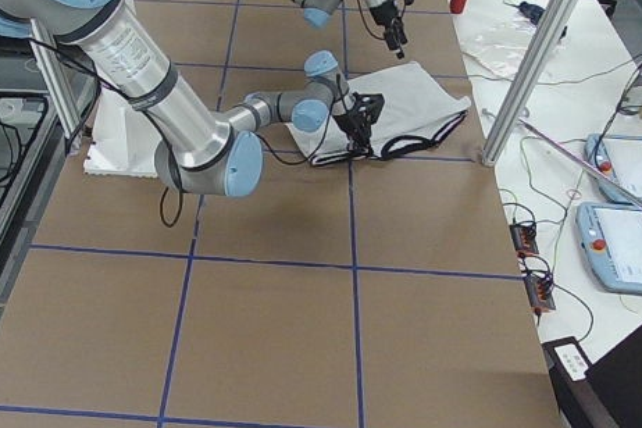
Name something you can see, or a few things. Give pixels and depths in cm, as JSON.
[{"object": "black laptop", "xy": [632, 416], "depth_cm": 92.9}, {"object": "white paper in plastic sleeve", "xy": [496, 40], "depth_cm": 198.0}, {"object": "folded dark plaid umbrella", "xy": [525, 7], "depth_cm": 207.9}]
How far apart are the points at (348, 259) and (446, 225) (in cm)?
28.2
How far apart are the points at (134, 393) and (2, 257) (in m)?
1.55
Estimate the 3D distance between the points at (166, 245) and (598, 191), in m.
1.27
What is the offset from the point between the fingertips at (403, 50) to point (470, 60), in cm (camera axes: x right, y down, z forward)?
33.2, -9.5, 30.0
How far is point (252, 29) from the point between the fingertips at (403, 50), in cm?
56.5
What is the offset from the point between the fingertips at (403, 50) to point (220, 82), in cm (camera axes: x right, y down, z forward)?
-57.8, 7.8, 6.0
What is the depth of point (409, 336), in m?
1.13
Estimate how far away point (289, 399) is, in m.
1.05
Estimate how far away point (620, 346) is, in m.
0.94
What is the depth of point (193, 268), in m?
1.23
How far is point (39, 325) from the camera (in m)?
1.14
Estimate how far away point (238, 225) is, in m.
1.31
